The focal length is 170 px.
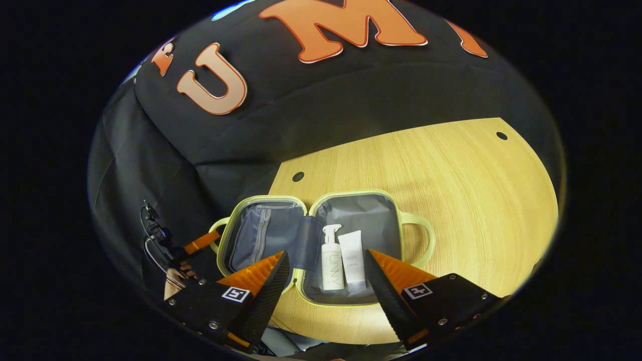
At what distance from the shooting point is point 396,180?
0.448m

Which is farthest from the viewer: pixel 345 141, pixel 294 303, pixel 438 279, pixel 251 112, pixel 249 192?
pixel 249 192

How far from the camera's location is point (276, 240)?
422 mm

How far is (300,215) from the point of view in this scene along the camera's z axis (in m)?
0.445

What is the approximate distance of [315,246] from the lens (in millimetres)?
341

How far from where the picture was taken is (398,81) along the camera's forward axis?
13.19 inches

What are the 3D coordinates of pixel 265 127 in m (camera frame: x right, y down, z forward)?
(-0.205, -0.242, 0.527)

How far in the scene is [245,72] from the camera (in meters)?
0.313

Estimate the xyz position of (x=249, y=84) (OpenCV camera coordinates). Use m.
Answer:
(-0.220, -0.346, 0.357)

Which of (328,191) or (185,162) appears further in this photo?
(185,162)

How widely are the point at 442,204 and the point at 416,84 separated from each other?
40.4cm

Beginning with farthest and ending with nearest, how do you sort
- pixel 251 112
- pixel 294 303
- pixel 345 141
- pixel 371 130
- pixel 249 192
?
pixel 249 192 > pixel 345 141 > pixel 371 130 > pixel 251 112 > pixel 294 303

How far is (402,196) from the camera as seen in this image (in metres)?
0.409

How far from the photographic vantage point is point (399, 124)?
49.6cm

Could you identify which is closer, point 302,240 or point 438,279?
point 438,279

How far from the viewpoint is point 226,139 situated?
55.6cm

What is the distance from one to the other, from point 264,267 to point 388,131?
604mm

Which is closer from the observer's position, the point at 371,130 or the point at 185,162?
the point at 371,130

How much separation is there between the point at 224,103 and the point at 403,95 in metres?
0.580

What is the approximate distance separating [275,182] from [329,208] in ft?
1.255

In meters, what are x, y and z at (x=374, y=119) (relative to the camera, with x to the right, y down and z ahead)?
(0.182, -0.256, 0.488)

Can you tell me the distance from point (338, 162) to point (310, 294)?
50.5cm

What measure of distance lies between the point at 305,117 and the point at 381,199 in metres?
0.381
